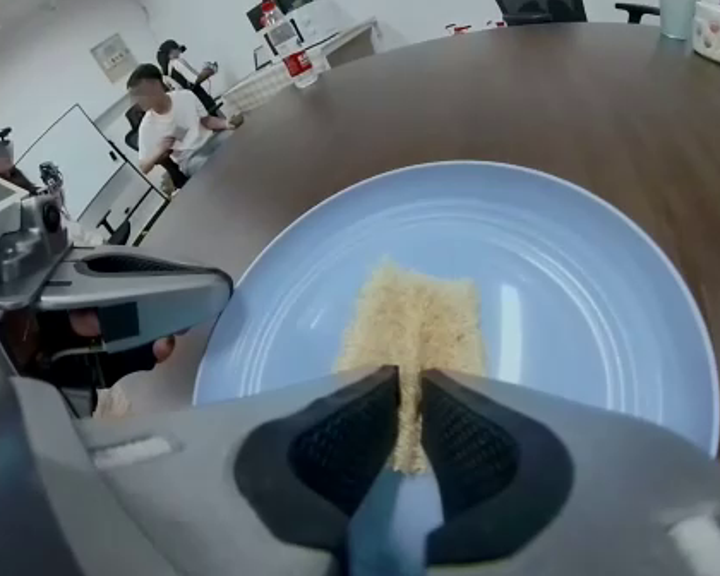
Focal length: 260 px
1. Between pixel column 287, row 64 and the light blue plate at pixel column 588, row 290, which is nearer the lens?
(A) pixel column 287, row 64
(B) the light blue plate at pixel column 588, row 290
(B) the light blue plate at pixel column 588, row 290
2. Give me the range from the camera to the yellow sponge at pixel column 408, row 314.
(A) 0.21m
(B) 0.36m
(C) 0.13m
(D) 0.07m
(C) 0.13m
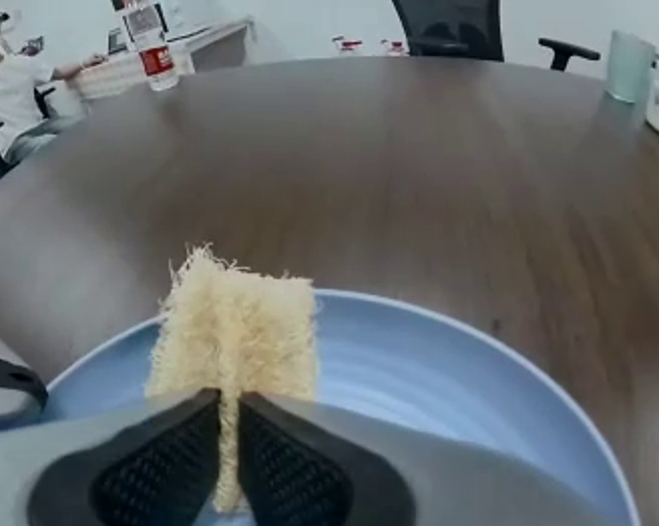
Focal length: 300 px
3. Between the yellow sponge at pixel column 232, row 332 and pixel column 63, row 438, which is nearer the lens?
(A) the yellow sponge at pixel column 232, row 332
(B) pixel column 63, row 438
(B) pixel column 63, row 438
4. Give me the range from the camera to pixel column 280, row 259.
(A) 0.74m
(B) 0.10m
(C) 0.20m
(D) 0.38m
(C) 0.20m
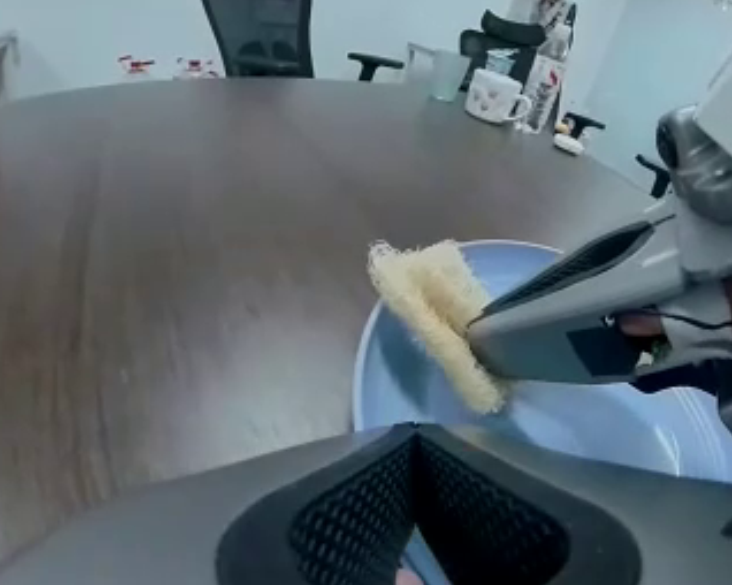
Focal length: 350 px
5. Between pixel column 450, row 277 and pixel column 330, row 137, which is nearer the lens?
(A) pixel column 450, row 277
(B) pixel column 330, row 137
(A) pixel column 450, row 277
6. Give me the range from the camera to the blue plate at pixel column 641, row 427.
(A) 0.17m
(B) 0.35m
(A) 0.17m
